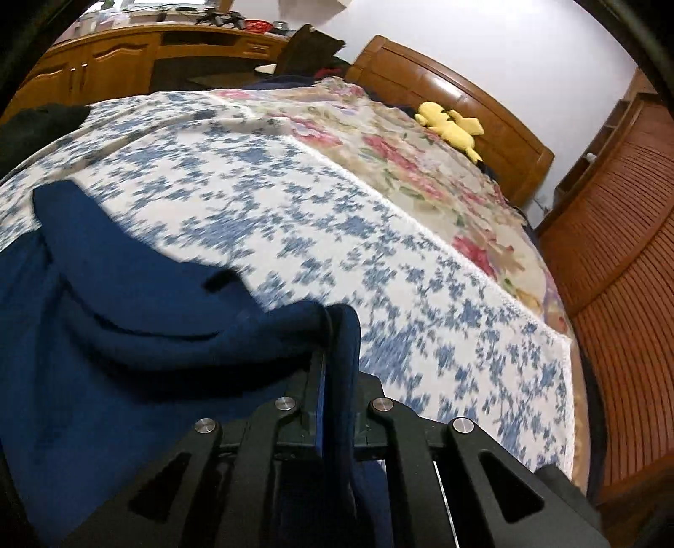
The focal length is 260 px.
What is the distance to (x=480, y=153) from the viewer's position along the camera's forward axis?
1.303 m

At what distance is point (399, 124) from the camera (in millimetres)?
1193

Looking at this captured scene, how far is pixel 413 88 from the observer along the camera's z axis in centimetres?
124.8

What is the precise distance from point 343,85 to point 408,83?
16.23 inches

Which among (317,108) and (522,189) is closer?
(317,108)

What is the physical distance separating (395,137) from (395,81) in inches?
23.72

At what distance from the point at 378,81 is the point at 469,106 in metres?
0.601

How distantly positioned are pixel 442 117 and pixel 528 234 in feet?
2.681

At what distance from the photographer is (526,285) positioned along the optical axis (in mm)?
636

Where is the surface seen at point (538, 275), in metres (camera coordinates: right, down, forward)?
(0.687, -0.043, 0.700)

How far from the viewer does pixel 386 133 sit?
3.593 feet

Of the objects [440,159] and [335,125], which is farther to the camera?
[440,159]

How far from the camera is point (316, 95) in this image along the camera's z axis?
108.1 cm

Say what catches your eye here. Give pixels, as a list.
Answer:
- navy garment [127, 337]

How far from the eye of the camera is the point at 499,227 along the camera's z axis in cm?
94.4

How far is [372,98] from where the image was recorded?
1.366 metres

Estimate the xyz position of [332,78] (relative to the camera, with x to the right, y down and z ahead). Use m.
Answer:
(-0.023, -1.288, 1.229)
